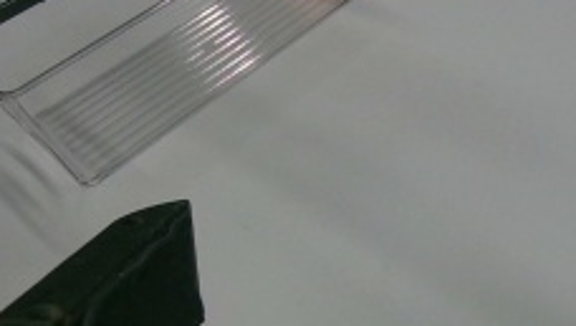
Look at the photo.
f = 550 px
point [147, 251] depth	7.9 cm
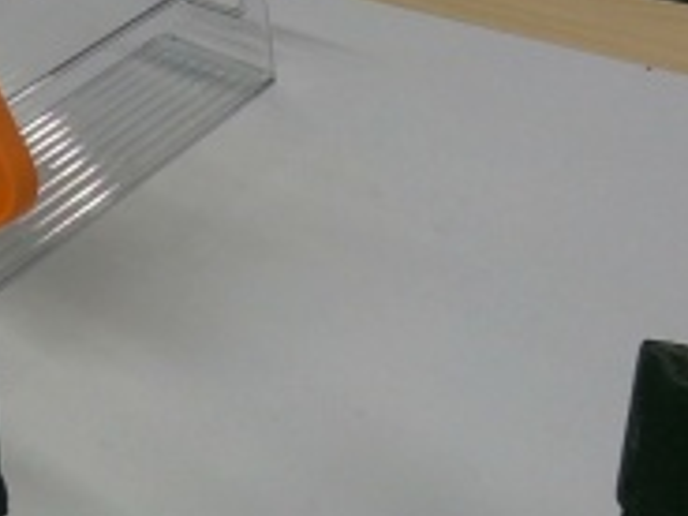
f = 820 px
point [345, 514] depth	25.2 cm
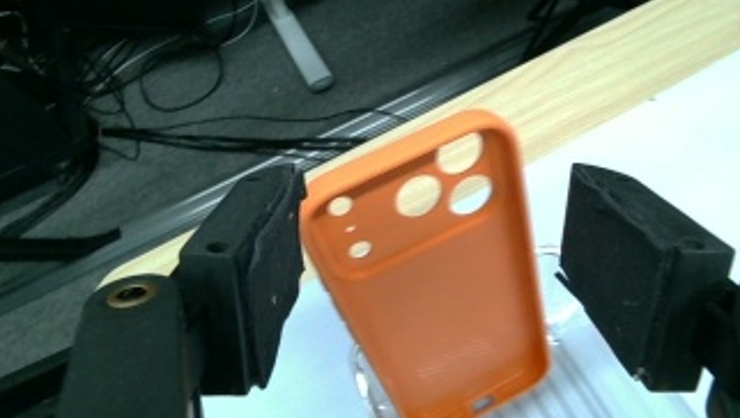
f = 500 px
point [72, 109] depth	140.8 cm
